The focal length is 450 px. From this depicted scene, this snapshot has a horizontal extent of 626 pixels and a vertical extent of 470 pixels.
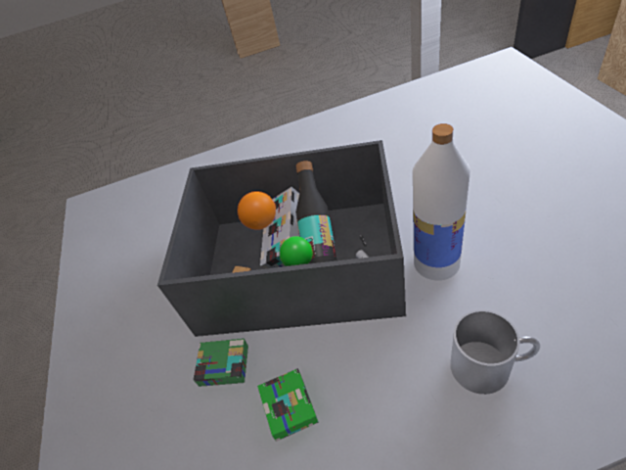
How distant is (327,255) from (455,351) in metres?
0.257

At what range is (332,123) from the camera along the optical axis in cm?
124.7

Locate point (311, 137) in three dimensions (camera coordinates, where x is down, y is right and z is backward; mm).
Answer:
(-265, -4, -1221)

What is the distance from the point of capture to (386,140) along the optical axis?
45.48 inches

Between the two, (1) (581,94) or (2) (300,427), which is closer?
(2) (300,427)

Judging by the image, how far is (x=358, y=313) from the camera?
2.624 ft

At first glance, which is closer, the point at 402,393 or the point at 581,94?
the point at 402,393

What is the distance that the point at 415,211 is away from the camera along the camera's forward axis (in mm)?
755

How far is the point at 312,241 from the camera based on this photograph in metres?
0.783

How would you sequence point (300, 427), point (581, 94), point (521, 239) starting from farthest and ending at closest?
point (581, 94)
point (521, 239)
point (300, 427)

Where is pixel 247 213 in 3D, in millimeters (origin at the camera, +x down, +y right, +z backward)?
(-39, -121, -832)

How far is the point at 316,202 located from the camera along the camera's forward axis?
807 mm

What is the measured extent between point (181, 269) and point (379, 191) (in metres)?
0.444

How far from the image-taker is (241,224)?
3.402 ft

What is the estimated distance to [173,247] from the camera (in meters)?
0.792

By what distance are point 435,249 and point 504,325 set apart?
0.170 meters

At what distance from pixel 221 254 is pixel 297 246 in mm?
304

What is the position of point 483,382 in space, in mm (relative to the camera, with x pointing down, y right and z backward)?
(218, 253, -663)

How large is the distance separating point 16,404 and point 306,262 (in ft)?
4.648

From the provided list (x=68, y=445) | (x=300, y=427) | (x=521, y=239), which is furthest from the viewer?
(x=521, y=239)

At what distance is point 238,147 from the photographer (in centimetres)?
125.1

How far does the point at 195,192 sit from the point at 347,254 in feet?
1.113

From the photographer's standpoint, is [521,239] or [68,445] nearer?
[68,445]
